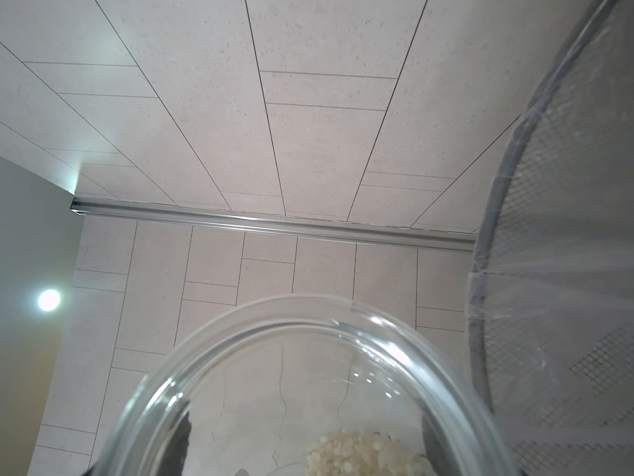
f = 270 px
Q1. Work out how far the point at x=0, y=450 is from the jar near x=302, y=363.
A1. Around 758 millimeters.

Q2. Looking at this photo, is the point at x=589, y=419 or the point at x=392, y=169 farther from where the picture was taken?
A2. The point at x=392, y=169.

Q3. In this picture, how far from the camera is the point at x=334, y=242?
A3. Around 604 millimeters.

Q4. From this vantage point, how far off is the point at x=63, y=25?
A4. Around 224 millimeters.

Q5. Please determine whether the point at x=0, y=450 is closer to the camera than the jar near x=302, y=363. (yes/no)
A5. No.

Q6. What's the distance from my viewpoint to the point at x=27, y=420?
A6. Around 488 millimeters.

